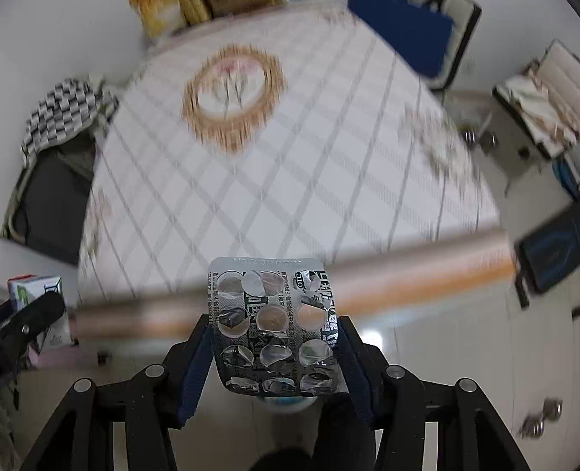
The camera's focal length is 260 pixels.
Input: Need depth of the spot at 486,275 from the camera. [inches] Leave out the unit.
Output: 9.8
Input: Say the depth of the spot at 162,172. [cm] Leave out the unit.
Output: 38.6
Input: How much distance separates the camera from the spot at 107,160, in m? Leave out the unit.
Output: 0.438
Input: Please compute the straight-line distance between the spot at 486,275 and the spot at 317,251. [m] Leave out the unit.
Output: 0.220
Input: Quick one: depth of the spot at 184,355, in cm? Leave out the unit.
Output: 8.1
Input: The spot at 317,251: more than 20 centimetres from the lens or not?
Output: Yes
